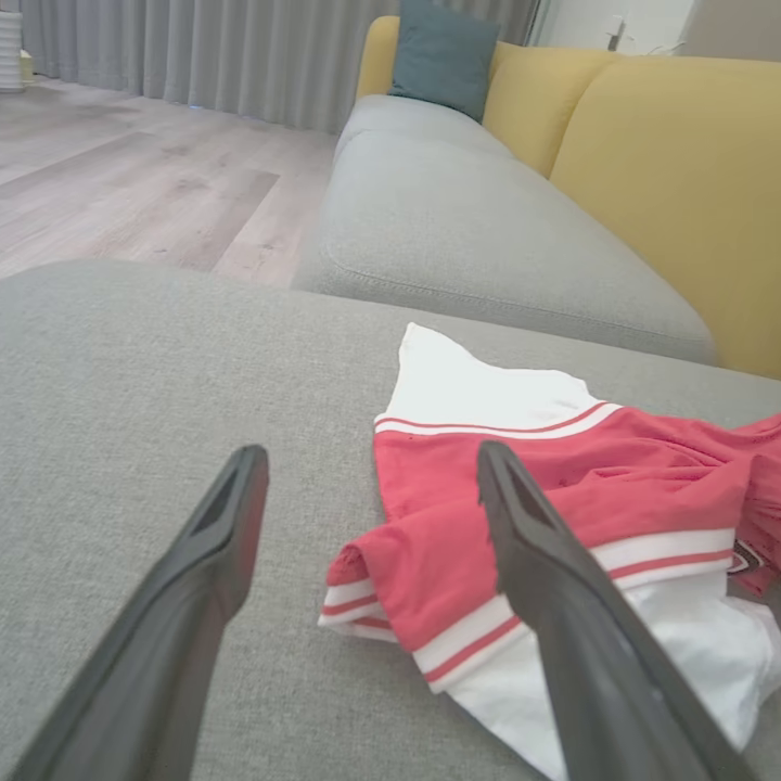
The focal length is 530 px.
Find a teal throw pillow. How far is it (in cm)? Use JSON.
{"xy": [444, 55], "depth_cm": 234.9}
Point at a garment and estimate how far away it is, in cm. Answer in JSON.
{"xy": [656, 484], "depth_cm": 22.6}
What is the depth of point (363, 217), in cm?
73.7
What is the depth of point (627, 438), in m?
0.283
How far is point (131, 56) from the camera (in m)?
3.154
